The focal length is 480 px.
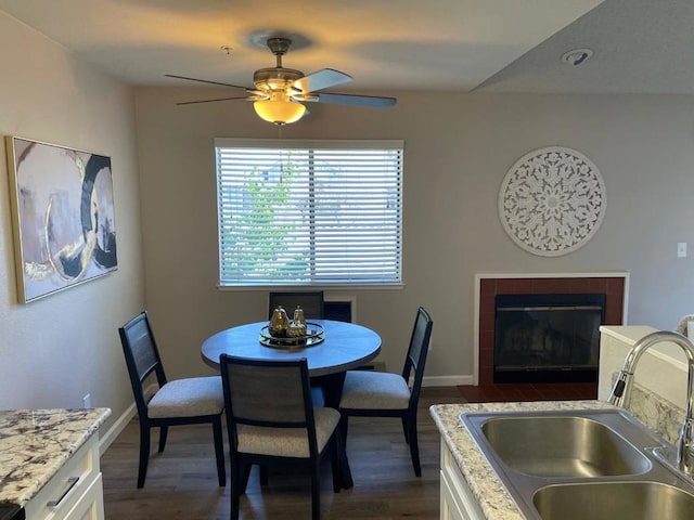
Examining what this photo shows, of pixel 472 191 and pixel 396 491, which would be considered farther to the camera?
pixel 472 191

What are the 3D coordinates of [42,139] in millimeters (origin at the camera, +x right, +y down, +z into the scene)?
(-1540, -612, 2438)

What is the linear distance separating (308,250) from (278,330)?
118cm

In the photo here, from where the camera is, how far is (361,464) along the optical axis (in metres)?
2.92

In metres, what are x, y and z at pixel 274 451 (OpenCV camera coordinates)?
(-0.34, 0.91, 2.29)

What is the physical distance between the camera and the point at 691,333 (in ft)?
6.23

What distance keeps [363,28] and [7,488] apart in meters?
2.30

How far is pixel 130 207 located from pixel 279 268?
1.20 meters

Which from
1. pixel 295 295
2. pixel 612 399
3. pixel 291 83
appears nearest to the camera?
pixel 612 399

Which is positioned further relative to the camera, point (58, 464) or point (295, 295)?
point (295, 295)

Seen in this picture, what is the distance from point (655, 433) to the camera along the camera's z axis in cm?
145

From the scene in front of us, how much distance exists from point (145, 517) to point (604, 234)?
389 cm

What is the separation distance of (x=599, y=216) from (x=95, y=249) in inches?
150

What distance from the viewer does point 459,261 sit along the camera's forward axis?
13.2 ft

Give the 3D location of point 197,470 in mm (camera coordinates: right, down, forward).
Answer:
(-886, 1253, 2859)

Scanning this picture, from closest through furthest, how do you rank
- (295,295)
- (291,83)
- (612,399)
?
(612,399) → (291,83) → (295,295)

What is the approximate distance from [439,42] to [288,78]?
0.86 metres

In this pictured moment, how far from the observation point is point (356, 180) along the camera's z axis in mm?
3920

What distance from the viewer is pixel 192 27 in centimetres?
236

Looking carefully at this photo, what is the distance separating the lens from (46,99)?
2471 mm

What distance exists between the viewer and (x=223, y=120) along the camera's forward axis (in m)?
3.77

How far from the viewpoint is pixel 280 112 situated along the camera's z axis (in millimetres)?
2439

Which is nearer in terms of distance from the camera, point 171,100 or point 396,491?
point 396,491
